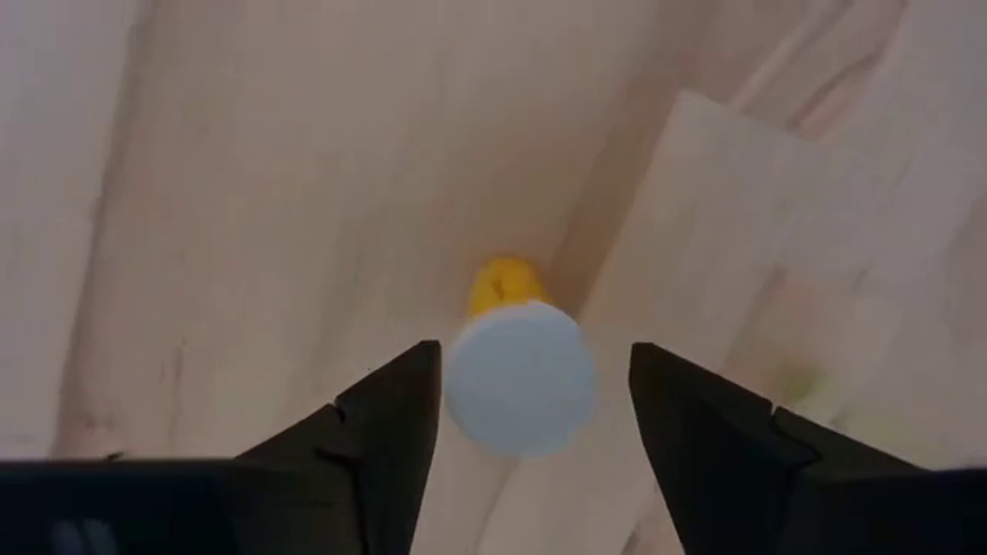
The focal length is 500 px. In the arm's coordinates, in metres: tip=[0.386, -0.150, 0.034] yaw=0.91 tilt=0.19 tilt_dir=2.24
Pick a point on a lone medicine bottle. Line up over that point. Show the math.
Lone medicine bottle: at (520, 370)
Where the gripper would land: (543, 369)
Offset right in the picture ≈ -0.006 m
Offset up in the picture ≈ 0.008 m
Picture right, in the arm's axes = (cos(yaw), sin(yaw)) = (cos(0.91), sin(0.91)) = (0.614, 0.790)
Picture up, in the arm's axes = (-sin(yaw), cos(yaw)) = (-0.790, 0.614)
Move = offset right · picture right + offset up · picture up = -0.006 · (0.614, 0.790) + 0.008 · (-0.790, 0.614) = (-0.010, 0.000) m
Goal = tip + move = (0.386, -0.150) + (-0.010, 0.000) = (0.376, -0.150) m
Distance to move = √((-0.010)² + 0.000²) = 0.010 m
Already lined up (within 0.02 m)? 0.010 < 0.02, so yes
